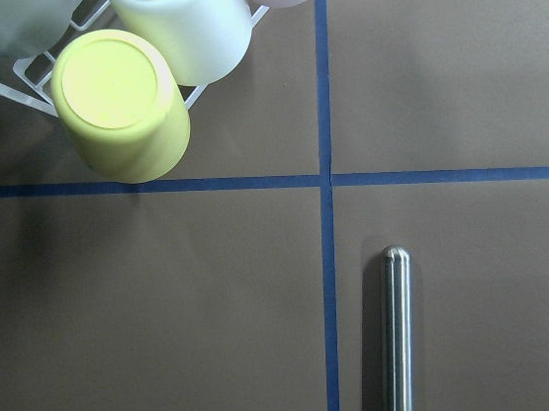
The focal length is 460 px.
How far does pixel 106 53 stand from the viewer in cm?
21.7

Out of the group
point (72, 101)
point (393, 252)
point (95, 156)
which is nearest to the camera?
point (72, 101)

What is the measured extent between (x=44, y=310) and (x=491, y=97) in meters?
0.399

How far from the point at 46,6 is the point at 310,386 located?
32.7cm

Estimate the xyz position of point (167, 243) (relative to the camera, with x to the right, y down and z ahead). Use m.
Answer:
(-0.086, 0.031, 0.372)

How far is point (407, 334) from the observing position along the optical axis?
1.147ft

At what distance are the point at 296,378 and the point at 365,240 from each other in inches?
4.87

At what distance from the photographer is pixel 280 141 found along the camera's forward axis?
37.0cm

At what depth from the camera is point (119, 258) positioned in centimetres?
37.3

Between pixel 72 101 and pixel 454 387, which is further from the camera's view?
pixel 454 387

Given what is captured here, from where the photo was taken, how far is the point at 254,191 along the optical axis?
0.370 m

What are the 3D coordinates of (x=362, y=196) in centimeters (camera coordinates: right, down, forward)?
(7.0, -0.7, 36.7)

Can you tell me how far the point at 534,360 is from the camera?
360mm

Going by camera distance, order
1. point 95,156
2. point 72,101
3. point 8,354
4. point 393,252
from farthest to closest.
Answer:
point 8,354 → point 393,252 → point 95,156 → point 72,101

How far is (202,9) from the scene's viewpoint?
0.232 metres

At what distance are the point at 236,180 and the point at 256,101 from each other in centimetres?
6.6

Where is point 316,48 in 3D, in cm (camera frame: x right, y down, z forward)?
(3.3, -12.6, 37.1)

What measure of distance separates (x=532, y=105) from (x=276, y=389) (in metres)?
0.304

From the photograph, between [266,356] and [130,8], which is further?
[266,356]

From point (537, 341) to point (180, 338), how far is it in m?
0.283

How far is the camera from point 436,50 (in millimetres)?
367

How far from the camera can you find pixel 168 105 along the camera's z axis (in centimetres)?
22.5

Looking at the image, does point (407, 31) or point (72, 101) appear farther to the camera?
point (407, 31)
